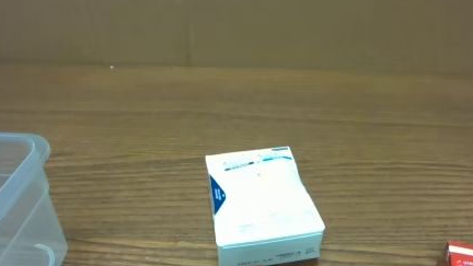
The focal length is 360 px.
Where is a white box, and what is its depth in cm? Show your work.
Location: (268, 223)
Edges: (212, 214), (312, 201)
Size in the image = sqrt((312 - 212)^2 + (214 - 201)^2) = 101 px
Real size: about 7.8 cm
Depth = focal length * real size / size in the image = 360 * 7.8 / 101 = 27.8 cm
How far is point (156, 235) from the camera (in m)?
0.298
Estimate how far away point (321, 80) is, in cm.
55.5
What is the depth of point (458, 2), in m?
0.521
